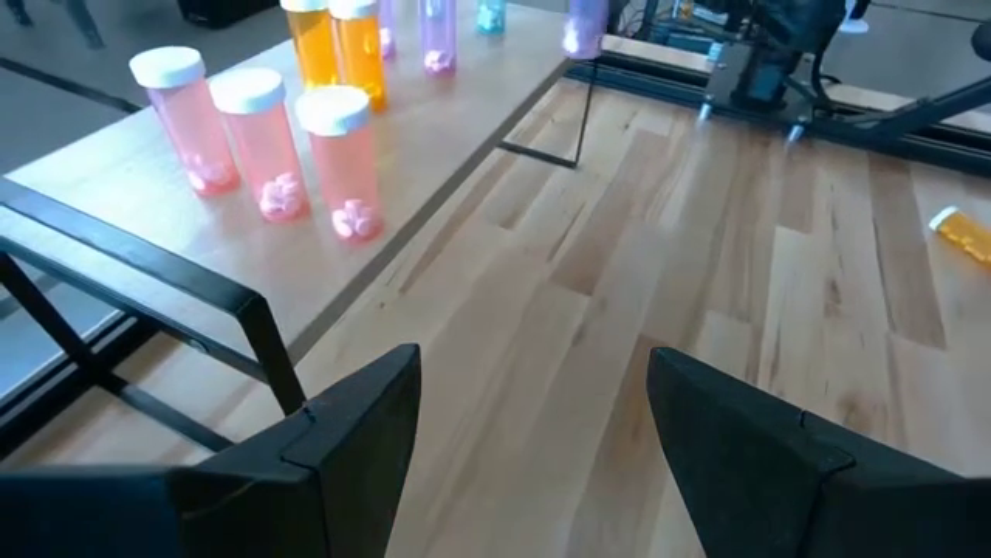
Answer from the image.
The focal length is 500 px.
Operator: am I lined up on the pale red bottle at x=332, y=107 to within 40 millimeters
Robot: No.
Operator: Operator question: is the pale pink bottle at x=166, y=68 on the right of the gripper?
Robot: No.
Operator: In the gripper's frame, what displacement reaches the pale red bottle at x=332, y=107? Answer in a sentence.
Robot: Using the gripper's own axes, the move from the fingertips to the pale red bottle at x=332, y=107 is 72 millimeters to the left, 53 millimeters up and 99 millimeters forward.
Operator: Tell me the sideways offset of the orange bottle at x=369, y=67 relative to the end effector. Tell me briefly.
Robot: Should be 85 millimeters to the left.
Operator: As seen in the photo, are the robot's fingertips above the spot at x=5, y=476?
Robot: Yes.
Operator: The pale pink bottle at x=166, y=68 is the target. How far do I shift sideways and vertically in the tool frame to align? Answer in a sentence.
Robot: Shift 146 millimeters to the left and 68 millimeters up.
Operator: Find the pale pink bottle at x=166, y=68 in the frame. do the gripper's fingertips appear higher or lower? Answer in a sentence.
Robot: The gripper's fingertips are lower in the frame.
